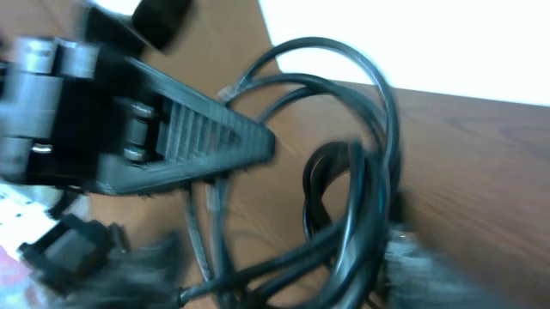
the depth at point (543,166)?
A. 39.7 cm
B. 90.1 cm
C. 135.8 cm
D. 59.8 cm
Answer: A
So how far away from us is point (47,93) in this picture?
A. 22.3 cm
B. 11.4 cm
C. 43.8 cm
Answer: B
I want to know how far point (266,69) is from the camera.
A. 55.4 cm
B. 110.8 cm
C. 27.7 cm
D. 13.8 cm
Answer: B
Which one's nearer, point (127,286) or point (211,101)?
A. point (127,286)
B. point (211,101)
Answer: A
